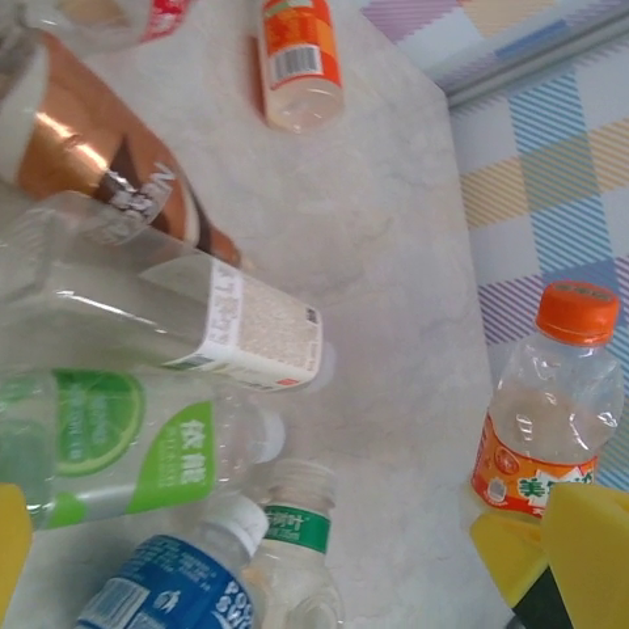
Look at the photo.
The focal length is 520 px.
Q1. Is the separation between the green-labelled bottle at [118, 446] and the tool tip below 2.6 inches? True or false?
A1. false

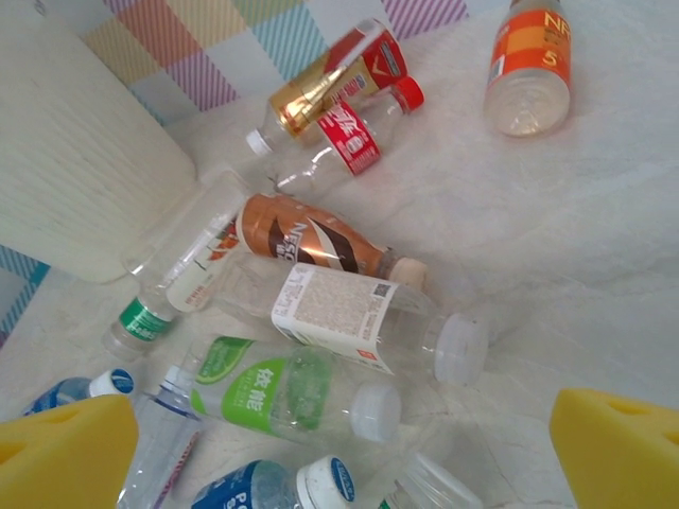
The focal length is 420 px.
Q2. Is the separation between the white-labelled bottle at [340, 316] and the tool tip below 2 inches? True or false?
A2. false

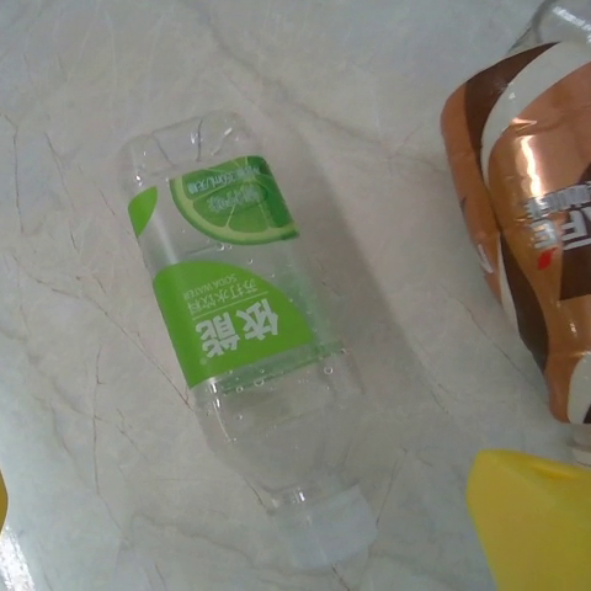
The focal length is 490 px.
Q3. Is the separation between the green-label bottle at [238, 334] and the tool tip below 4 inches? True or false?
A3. true

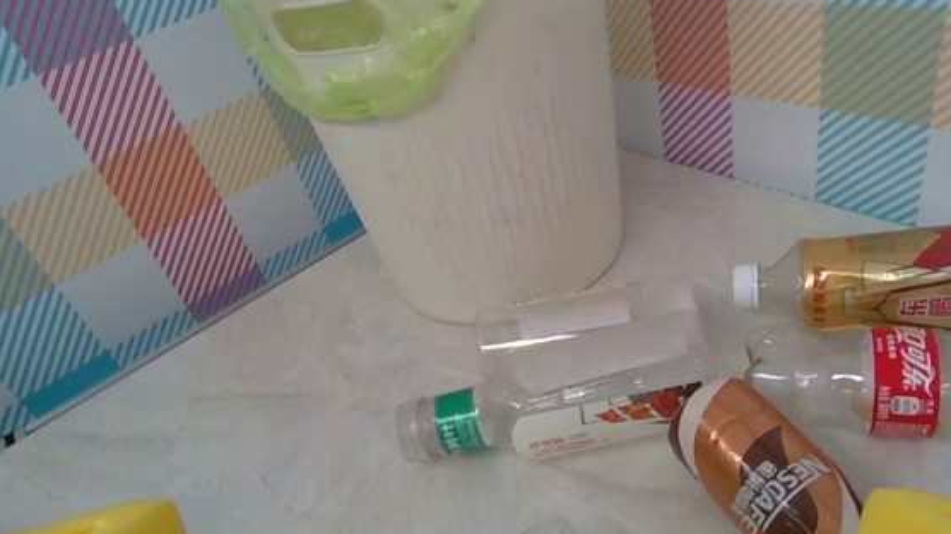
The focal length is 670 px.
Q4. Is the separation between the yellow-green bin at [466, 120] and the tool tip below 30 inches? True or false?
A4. true

